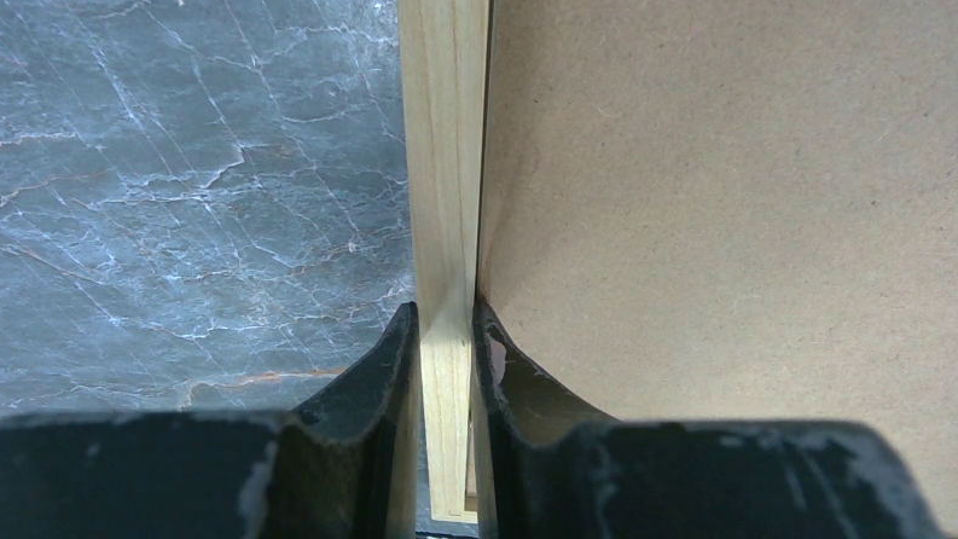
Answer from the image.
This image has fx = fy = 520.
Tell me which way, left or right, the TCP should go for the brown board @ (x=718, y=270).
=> right
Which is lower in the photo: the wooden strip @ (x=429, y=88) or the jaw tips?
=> the jaw tips
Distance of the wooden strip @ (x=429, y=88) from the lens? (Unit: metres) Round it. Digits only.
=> 0.11
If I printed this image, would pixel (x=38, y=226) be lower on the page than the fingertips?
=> no
